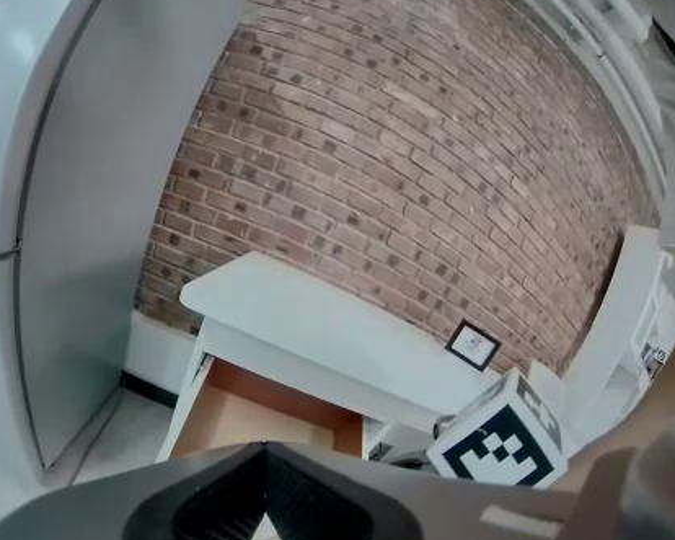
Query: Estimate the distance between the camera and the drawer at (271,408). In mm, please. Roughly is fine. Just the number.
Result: 409
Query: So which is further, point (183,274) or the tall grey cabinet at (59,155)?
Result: point (183,274)
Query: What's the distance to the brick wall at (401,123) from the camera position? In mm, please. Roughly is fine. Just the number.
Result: 848
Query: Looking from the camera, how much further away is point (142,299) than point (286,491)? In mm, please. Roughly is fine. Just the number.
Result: 658
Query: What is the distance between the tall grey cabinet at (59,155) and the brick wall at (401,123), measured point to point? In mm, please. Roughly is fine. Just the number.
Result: 936
